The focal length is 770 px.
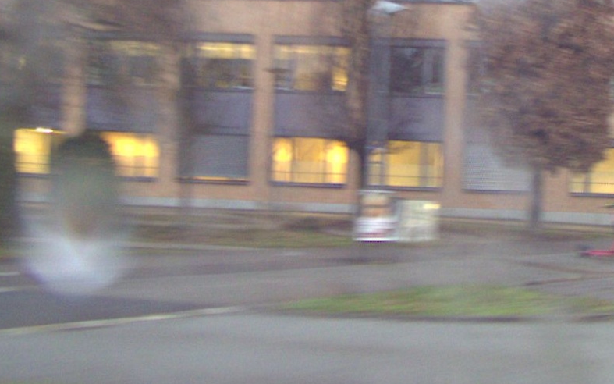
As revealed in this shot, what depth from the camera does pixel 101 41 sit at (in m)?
16.2

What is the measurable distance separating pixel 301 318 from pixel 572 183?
77.5ft

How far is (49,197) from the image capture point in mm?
18963

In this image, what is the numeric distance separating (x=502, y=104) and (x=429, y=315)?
45.3ft

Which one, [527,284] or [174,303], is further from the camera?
[527,284]

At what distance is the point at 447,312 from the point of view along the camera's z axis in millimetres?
8447

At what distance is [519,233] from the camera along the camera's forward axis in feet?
69.4

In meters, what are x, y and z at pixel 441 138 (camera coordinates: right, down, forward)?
(5.22, -1.99, 29.79)

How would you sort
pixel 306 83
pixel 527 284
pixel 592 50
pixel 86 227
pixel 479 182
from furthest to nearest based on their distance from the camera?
pixel 479 182 → pixel 306 83 → pixel 592 50 → pixel 86 227 → pixel 527 284

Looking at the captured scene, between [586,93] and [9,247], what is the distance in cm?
1478

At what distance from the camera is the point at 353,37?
60.4ft

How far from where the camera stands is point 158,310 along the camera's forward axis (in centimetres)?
834

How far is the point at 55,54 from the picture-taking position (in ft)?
47.4

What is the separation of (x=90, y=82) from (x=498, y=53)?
1101cm

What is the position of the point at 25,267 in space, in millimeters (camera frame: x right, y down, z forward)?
(-3901, 1006, 10880)

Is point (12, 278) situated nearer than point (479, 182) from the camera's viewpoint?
Yes

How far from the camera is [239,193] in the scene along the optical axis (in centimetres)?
3032

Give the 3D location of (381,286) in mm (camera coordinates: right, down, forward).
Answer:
(986, 1182, 10072)

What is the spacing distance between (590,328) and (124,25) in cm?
1108

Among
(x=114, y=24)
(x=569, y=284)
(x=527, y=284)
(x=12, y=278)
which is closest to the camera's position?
(x=12, y=278)

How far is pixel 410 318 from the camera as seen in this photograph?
8.16 m

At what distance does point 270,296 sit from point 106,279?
7.22 feet
